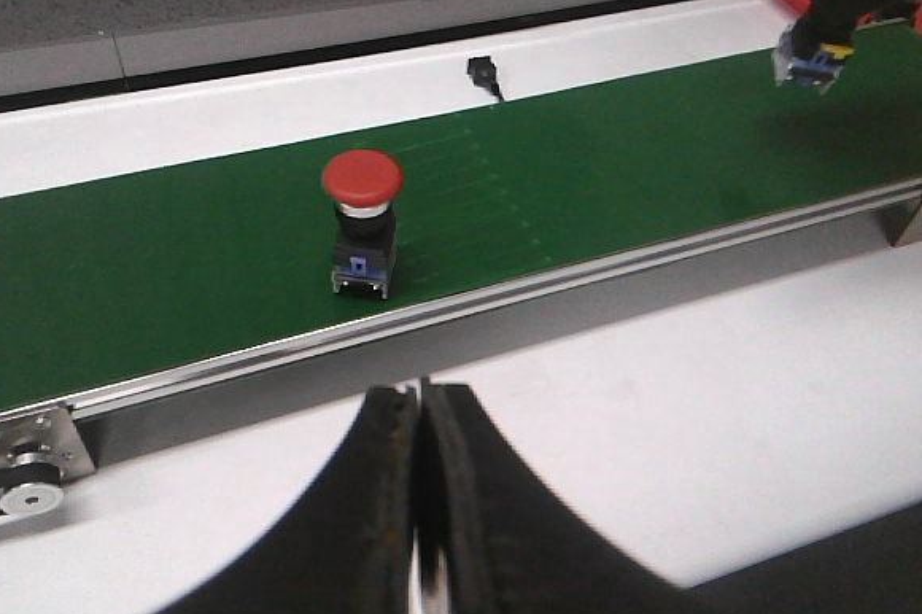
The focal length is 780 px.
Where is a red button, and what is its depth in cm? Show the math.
Position in the image: (361, 177)
Endpoints: (323, 178), (402, 178)
Apparent size = 402 - 323 = 79 px
Real size ~ 3.7 cm
Depth = focal length * real size / apparent size = 780 * 3.7 / 79 = 36.5 cm
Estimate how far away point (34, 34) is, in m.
0.579
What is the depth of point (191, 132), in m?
0.606
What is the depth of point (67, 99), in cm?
63.6
